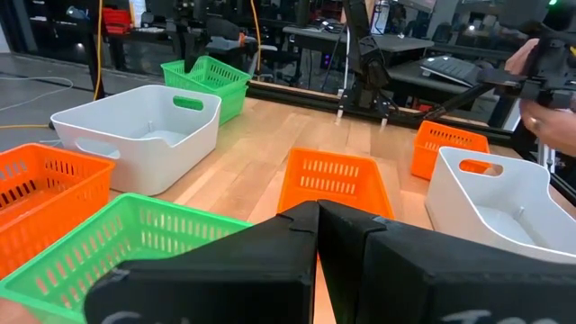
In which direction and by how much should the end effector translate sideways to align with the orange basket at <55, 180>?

27.9 centimeters left

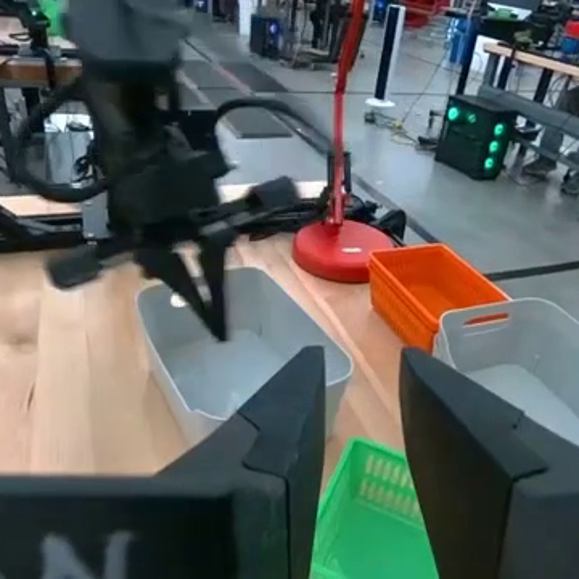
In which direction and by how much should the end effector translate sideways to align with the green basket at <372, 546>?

3.5 centimeters right

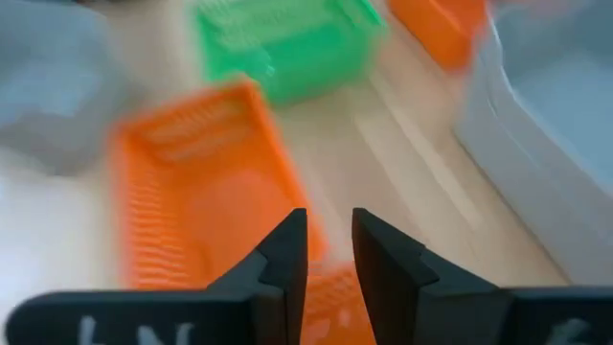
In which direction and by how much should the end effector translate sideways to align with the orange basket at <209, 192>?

8.9 centimeters left

